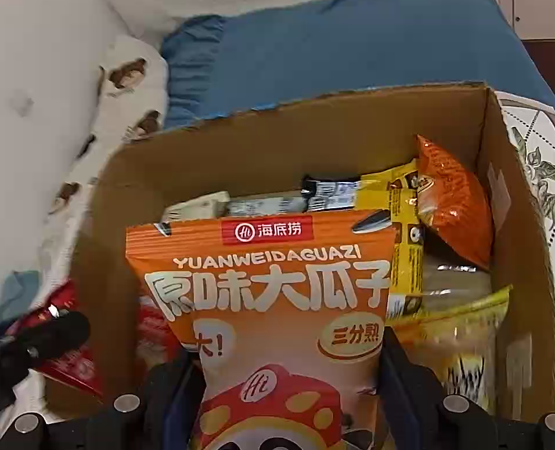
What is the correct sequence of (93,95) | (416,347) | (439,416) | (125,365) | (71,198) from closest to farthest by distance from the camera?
(439,416) < (416,347) < (125,365) < (71,198) < (93,95)

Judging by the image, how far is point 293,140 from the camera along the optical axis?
28.1 cm

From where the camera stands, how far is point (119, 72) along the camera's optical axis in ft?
3.98

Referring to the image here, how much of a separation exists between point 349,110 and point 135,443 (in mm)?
242

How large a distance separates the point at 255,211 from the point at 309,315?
22.1 centimetres

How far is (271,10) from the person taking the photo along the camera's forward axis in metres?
1.28

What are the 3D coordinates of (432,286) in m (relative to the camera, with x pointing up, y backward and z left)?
(-0.042, -0.230, -0.108)

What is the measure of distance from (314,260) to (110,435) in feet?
0.22

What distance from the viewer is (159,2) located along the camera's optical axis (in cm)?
132.2

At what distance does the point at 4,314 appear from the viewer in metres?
0.81

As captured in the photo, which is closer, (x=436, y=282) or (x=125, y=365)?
(x=436, y=282)

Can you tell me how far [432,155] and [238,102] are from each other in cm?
92.3

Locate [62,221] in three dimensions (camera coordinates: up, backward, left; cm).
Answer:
(1.8, -100.6, 69.3)

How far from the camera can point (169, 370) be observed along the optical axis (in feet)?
0.30

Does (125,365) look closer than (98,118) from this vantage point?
Yes

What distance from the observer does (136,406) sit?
0.245 feet

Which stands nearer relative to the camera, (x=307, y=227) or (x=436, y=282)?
(x=307, y=227)

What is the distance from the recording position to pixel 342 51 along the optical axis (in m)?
1.00

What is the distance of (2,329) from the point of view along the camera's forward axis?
5.74 inches

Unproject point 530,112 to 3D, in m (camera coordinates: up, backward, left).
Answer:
(0.127, -0.304, -0.272)

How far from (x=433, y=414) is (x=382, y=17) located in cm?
123.0

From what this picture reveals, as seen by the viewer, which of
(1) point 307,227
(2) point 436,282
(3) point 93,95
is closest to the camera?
(1) point 307,227

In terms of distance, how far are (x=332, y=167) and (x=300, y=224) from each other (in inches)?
8.62
